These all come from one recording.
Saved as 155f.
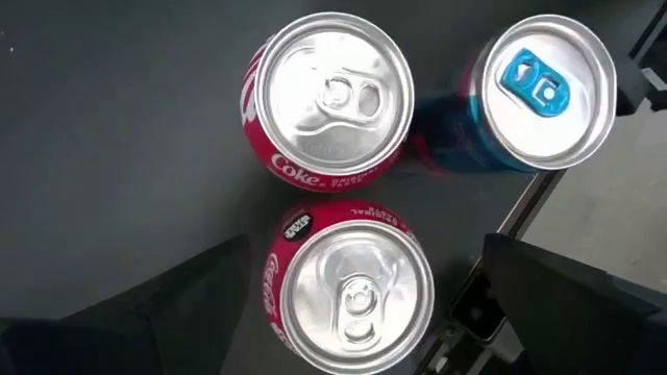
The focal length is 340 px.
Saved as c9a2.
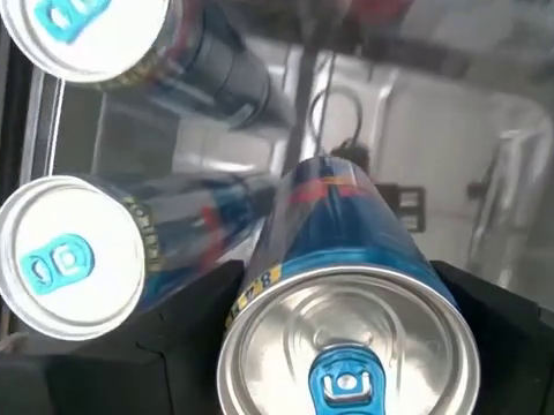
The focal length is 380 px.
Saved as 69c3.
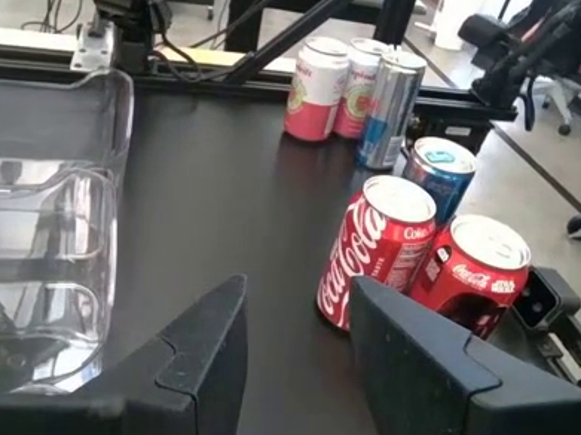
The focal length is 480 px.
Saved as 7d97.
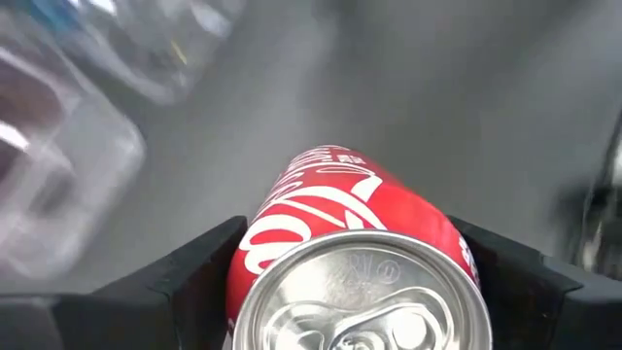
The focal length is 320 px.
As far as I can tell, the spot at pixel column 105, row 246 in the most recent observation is 250 mm from the camera.
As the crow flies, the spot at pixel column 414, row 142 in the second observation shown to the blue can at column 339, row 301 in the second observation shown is 178 mm.
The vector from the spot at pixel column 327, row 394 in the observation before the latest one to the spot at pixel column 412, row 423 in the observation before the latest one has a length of 297 mm.
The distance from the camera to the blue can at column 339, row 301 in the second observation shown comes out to 71 mm.
